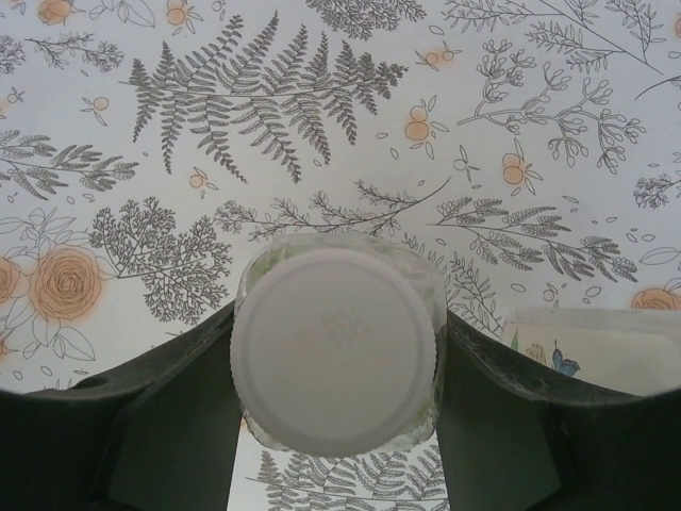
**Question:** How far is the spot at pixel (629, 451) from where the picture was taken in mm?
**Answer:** roughly 47 millimetres

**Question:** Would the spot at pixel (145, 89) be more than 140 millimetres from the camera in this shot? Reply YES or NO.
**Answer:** YES

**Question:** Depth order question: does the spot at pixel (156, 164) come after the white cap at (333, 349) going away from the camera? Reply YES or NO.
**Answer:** YES

